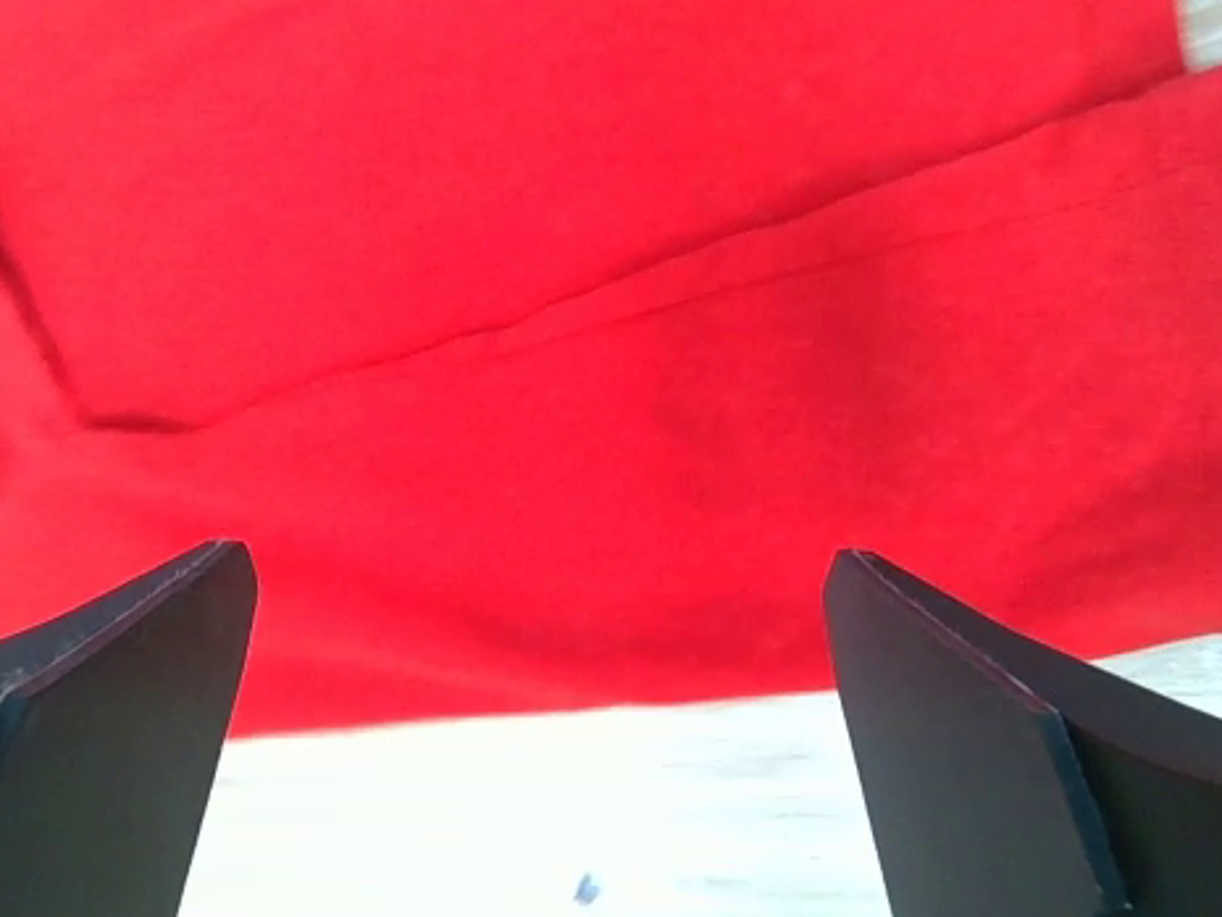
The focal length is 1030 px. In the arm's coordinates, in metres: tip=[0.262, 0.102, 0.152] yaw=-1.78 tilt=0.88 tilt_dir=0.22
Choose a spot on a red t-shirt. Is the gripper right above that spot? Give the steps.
Red t-shirt: pixel (555, 227)
Going straight down, the gripper lands at: (775, 468)
Gap right in the picture ≈ -0.063 m
Gap up in the picture ≈ 0.065 m
Picture right, in the arm's axes = (cos(yaw), sin(yaw)) = (cos(-1.78), sin(-1.78)) = (-0.208, -0.978)
Picture up, in the arm's axes = (-sin(yaw), cos(yaw)) = (0.978, -0.208)
Move = gap right × picture right + gap up × picture up = -0.063 × (-0.208, -0.978) + 0.065 × (0.978, -0.208) = (0.077, 0.048) m
Goal = tip + move = (0.262, 0.102) + (0.077, 0.048) = (0.339, 0.150) m
Length of the move = √(0.077² + 0.048²) = 0.091 m
Lined up (within 0.02 m)? 0.091 ≥ 0.02, so no
